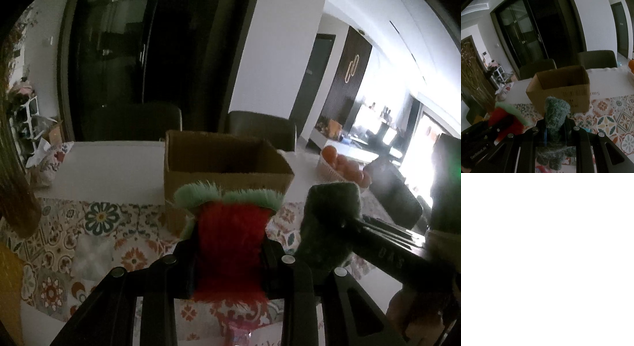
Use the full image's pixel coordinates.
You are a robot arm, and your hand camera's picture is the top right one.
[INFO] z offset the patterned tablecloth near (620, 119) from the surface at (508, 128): 10 centimetres
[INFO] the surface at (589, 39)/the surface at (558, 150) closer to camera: The surface at (558, 150)
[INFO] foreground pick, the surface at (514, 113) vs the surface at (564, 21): The surface at (514, 113)
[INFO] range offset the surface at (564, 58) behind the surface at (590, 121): 125 centimetres
